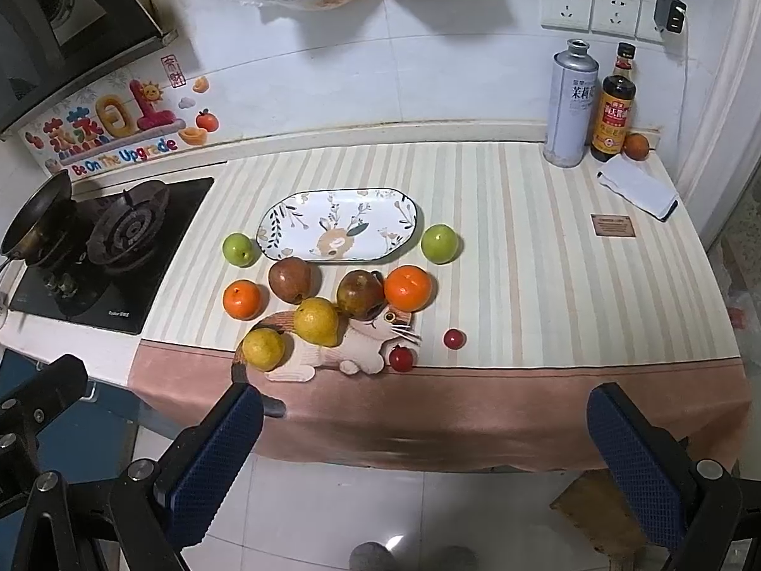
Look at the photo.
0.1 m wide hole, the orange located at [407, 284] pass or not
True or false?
true
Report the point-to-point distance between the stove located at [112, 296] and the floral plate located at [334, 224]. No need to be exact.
approx. 0.51 m
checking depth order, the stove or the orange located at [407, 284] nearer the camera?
the orange
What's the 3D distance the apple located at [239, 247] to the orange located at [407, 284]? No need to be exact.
approx. 0.30 m
